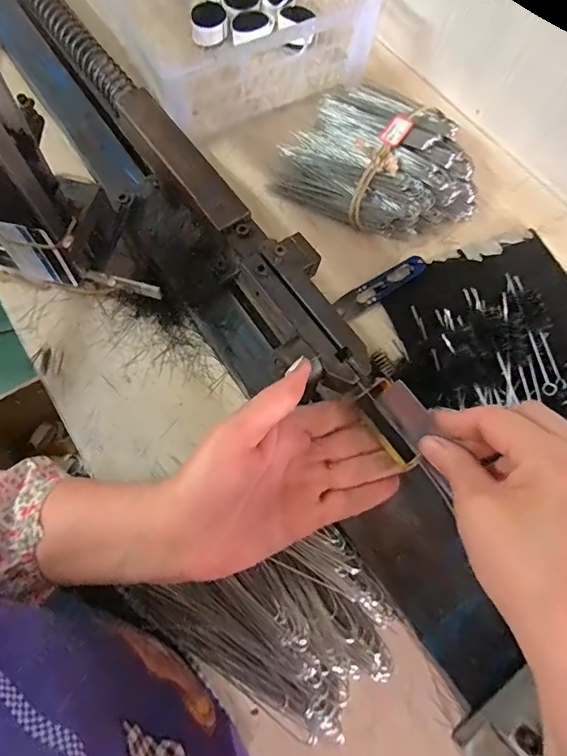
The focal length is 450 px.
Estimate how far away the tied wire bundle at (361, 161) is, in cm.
52.5
